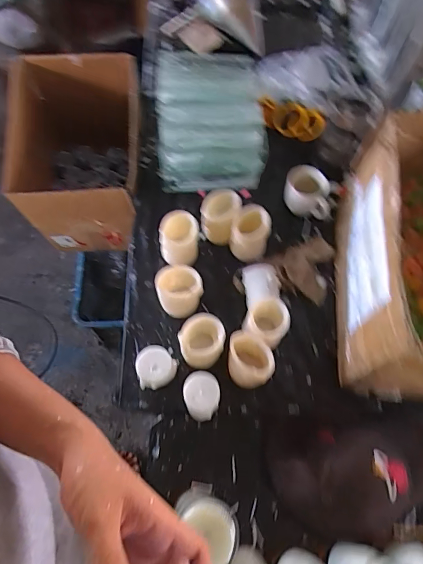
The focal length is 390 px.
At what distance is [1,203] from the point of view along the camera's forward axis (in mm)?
1551

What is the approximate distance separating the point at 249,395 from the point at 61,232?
23.05 inches

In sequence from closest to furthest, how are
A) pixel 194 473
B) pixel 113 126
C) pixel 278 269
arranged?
pixel 194 473 < pixel 278 269 < pixel 113 126

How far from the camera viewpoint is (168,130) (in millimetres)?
758

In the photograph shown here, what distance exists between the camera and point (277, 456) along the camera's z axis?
0.63 metres

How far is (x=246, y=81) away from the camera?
849mm

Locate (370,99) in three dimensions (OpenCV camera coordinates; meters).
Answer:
(0.308, -0.353, 0.756)

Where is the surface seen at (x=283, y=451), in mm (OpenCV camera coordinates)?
(116, 274, 631)

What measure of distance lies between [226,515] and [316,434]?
0.847 feet

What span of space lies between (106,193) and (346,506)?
67.1cm

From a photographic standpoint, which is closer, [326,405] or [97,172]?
[326,405]

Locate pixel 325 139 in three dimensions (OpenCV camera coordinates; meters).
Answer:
(0.245, -0.305, 0.839)

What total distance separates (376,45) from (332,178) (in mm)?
419

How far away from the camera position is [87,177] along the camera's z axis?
3.355ft

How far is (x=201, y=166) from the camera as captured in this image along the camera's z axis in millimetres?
773

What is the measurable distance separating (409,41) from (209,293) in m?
0.73

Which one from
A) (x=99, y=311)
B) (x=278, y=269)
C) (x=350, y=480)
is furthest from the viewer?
(x=99, y=311)

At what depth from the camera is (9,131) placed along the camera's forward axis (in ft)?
2.49

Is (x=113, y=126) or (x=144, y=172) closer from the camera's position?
(x=144, y=172)

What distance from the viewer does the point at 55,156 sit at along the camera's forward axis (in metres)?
1.03

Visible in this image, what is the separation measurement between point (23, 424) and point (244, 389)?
0.39 metres

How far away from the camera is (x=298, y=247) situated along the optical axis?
2.555 feet

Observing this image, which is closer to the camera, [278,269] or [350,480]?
[350,480]
